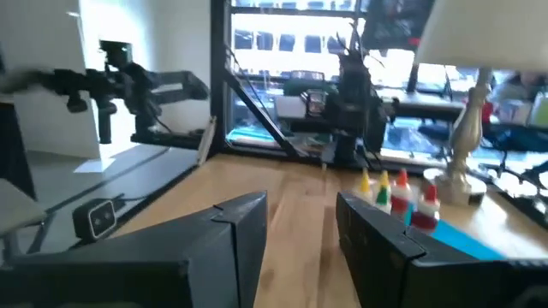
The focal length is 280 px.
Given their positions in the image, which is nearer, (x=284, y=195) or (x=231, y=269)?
(x=231, y=269)

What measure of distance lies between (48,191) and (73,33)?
1.38 m

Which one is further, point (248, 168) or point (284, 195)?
point (248, 168)

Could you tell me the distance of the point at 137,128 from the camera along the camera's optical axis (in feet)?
2.71

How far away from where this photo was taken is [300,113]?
1106mm

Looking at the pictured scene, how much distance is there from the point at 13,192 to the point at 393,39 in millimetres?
2036

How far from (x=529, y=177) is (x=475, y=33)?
121.76 inches

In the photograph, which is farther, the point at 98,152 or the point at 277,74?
the point at 277,74

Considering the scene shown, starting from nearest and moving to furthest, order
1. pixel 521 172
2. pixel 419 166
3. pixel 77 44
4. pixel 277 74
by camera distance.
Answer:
pixel 419 166 → pixel 77 44 → pixel 521 172 → pixel 277 74

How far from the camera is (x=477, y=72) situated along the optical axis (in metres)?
0.54

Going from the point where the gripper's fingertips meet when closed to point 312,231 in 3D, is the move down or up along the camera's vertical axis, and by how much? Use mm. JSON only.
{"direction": "down", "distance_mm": 111}

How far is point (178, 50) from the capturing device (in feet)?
11.22

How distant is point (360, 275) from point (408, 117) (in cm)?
109.2

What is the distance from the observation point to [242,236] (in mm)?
73

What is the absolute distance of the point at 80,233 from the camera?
14.83 inches

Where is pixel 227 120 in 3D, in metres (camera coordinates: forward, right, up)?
(0.783, -0.148, 0.095)

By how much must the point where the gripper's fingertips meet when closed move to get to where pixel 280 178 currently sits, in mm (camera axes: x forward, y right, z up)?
(550, -9, -40)

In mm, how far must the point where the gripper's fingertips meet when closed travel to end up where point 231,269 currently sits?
53

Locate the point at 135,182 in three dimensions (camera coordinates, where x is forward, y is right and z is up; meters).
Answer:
(2.393, -1.252, -0.250)

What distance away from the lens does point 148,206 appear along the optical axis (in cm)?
50.0

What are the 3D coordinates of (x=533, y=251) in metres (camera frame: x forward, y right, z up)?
(0.449, 0.415, -0.159)

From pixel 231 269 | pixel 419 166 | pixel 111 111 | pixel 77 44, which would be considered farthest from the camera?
pixel 77 44

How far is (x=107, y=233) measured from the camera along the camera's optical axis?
406 millimetres

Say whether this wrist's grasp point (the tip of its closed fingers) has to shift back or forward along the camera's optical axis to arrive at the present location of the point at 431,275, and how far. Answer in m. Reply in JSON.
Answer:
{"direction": "back", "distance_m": 0.059}

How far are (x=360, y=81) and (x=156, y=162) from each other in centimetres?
270.1

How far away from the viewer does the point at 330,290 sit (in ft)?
1.12

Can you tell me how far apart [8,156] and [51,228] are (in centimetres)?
51.8
